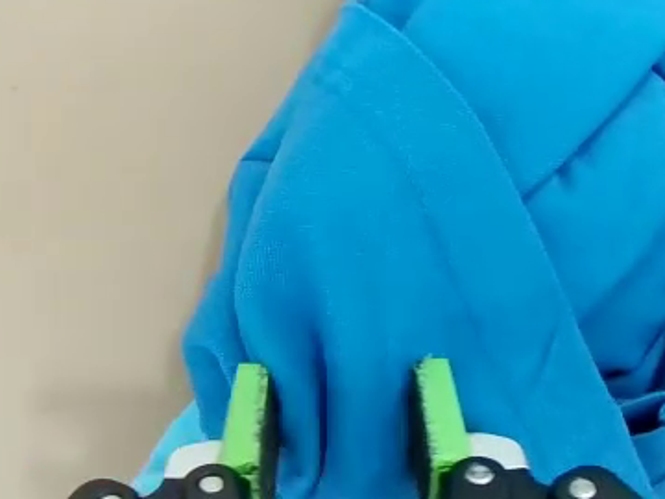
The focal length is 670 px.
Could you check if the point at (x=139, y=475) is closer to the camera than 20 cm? no
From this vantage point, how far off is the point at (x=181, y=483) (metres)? 0.113 m
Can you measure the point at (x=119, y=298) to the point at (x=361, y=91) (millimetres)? 177 mm
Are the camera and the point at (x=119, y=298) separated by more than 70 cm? no
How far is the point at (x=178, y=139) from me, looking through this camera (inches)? 12.2 in
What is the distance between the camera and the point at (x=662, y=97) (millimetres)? 185 mm
